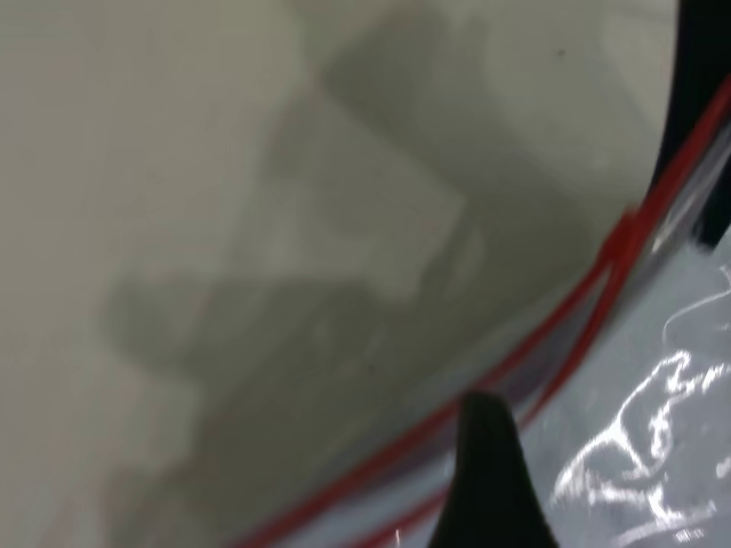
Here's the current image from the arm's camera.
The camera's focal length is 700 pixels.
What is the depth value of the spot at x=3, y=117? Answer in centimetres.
Its depth is about 24.2 centimetres.
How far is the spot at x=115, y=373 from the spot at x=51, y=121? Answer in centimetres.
That's roughly 9.1 centimetres.
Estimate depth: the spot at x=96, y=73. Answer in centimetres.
Roughly 25.0 centimetres.
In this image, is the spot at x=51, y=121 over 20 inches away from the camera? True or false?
false
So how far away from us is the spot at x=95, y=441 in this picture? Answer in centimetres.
23.8 centimetres, roughly.
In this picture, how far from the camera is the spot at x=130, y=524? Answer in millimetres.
Roughly 237 millimetres.
